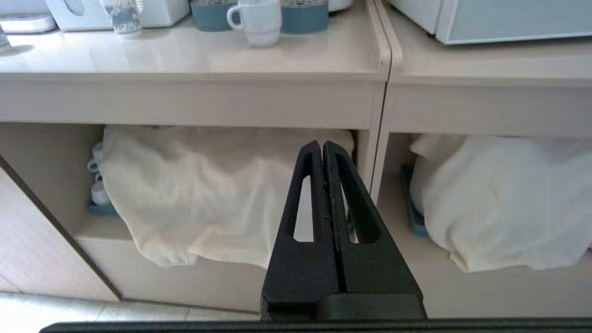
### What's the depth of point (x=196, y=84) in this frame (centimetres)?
48.9 centimetres from the camera.

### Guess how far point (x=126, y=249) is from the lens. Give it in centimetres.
Somewhere near 86.4 centimetres.

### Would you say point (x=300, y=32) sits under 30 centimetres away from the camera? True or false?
false

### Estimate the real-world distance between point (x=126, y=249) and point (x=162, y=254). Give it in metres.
approx 0.123 metres

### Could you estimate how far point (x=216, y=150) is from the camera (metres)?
Maybe 0.780 metres.

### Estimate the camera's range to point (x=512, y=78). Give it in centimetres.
Looks like 41.7 centimetres.

